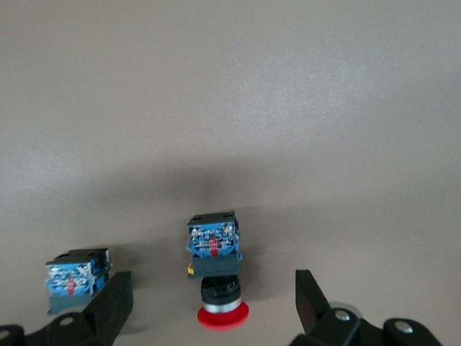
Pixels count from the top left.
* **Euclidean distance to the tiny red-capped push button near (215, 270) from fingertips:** 3.4 centimeters
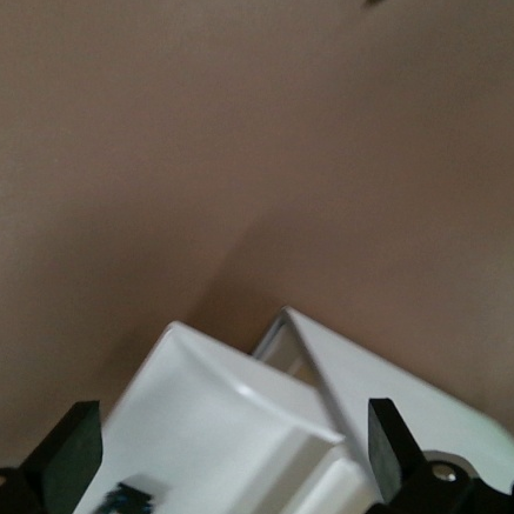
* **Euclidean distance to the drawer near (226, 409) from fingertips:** 20.6 centimeters
